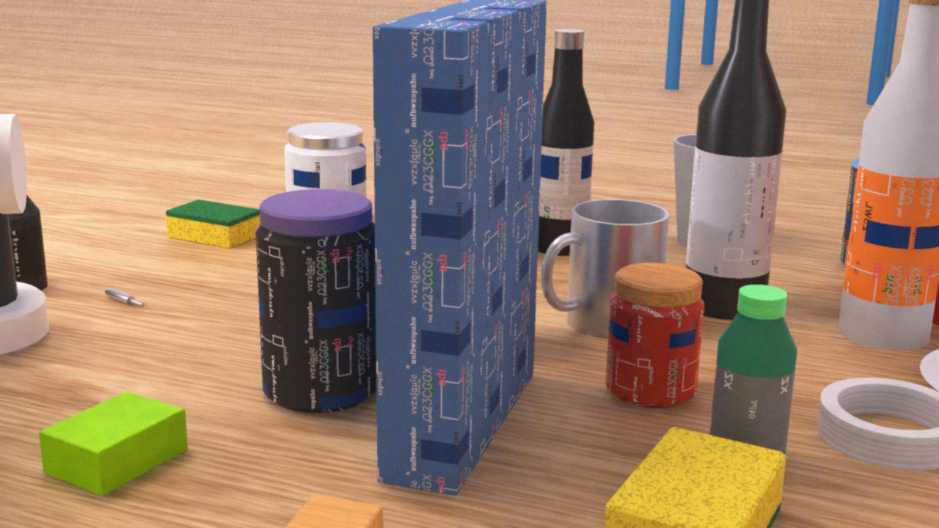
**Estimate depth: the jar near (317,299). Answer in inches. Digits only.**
31.3

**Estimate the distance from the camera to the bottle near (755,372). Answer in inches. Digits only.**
28.4

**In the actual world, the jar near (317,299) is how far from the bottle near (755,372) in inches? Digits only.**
11.8

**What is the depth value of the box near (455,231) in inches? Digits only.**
26.2

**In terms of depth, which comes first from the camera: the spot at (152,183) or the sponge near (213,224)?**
sponge near (213,224)

